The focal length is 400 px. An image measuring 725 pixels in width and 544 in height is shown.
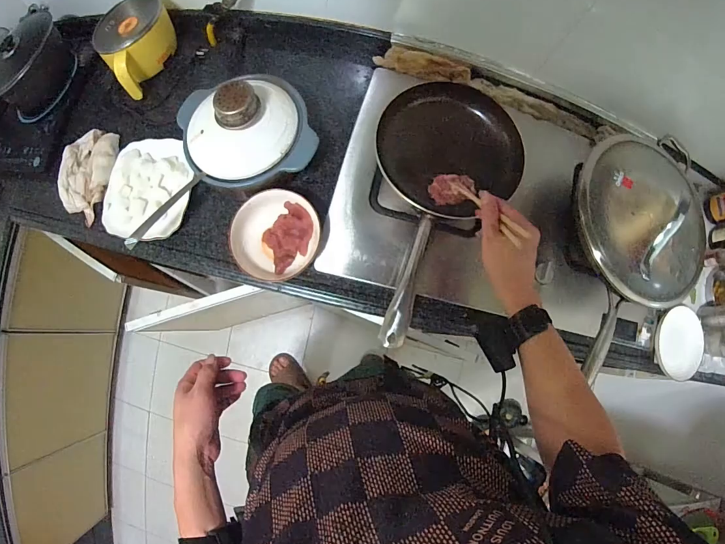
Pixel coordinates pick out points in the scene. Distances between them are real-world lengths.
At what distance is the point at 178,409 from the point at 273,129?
0.441m

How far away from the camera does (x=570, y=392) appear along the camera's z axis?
0.404 m

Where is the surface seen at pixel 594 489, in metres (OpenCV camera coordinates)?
(0.192, 0.186, 0.261)

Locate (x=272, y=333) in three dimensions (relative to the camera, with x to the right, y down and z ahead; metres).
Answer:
(-0.337, 0.224, 1.445)

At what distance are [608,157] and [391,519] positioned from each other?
2.187 ft

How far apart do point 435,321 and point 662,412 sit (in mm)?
1038

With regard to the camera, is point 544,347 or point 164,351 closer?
point 544,347

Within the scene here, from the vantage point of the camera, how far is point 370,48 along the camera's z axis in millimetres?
770

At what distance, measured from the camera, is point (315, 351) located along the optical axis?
1.411 meters

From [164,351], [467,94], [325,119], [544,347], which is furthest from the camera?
[164,351]

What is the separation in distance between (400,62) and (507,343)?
23.70 inches

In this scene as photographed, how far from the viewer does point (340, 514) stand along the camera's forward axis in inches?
10.70

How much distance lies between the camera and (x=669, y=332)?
30.69 inches

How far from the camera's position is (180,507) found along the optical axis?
0.372m

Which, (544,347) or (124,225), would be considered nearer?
(544,347)

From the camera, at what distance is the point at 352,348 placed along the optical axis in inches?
56.44

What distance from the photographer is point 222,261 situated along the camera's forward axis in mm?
694

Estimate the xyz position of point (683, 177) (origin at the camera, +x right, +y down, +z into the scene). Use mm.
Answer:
(652, -213, 614)

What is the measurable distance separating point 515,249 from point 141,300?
1326 mm

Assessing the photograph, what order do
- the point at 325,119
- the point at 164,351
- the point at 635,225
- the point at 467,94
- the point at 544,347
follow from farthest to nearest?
1. the point at 164,351
2. the point at 325,119
3. the point at 467,94
4. the point at 635,225
5. the point at 544,347

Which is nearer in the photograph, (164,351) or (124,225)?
(124,225)

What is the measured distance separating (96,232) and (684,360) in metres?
1.369

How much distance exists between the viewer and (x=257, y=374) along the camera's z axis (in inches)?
53.41
